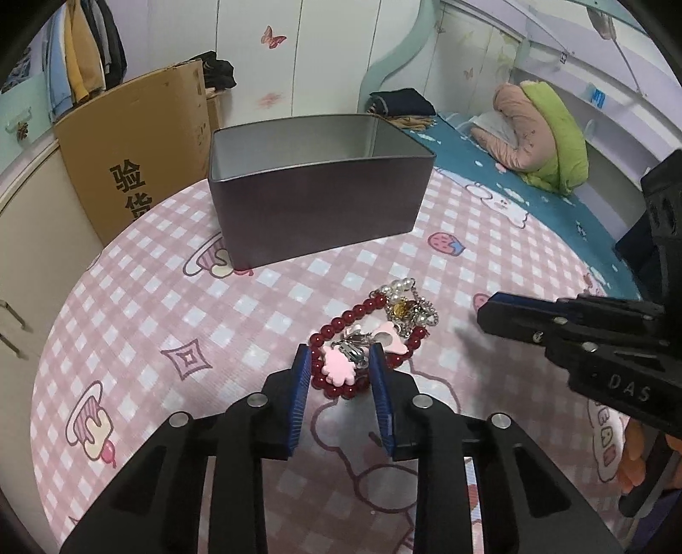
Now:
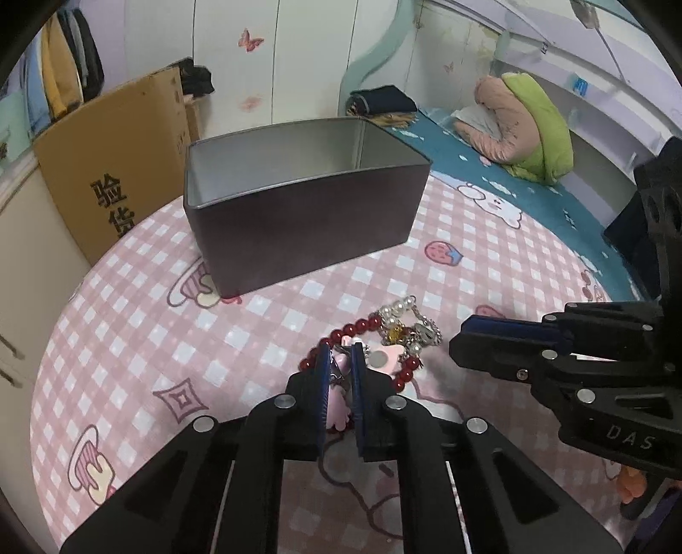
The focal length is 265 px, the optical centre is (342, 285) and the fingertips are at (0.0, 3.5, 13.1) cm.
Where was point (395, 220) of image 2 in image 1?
[400, 209]
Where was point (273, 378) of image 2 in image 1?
[274, 343]
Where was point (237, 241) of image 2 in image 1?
[254, 216]
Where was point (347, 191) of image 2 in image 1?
[357, 175]
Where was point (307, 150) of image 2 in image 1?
[323, 139]
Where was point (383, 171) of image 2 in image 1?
[390, 159]
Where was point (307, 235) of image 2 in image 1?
[317, 215]
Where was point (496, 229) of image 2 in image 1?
[500, 226]
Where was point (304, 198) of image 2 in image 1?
[317, 179]
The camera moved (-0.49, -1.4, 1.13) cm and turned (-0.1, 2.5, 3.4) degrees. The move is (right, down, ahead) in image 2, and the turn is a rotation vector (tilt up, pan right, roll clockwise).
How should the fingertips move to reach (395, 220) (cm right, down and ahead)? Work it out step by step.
In image 1: (400, 209)
Lens distortion: too large to triangulate
Depth: about 17.0 cm
Right of the camera: about 3.5 cm
Down from the camera: about -4.3 cm
From the fingertips = (right, down, depth) - fingertips = (3.5, -4.3, 17.0) - (0.0, 3.5, 13.1) = (3.5, -7.8, 3.9) cm
Would closing now pinch that exact spot? no
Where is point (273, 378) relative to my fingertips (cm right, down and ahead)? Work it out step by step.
In image 1: (274, 343)
Lens distortion: too large to triangulate
Depth: about 12.5 cm
Right of the camera: about -3.5 cm
Down from the camera: about 4.7 cm
From the fingertips = (right, down, depth) - fingertips = (-3.5, 4.7, 12.5) - (0.0, 3.5, 13.1) = (-3.5, 1.2, -0.6) cm
Would closing now pinch that exact spot? maybe
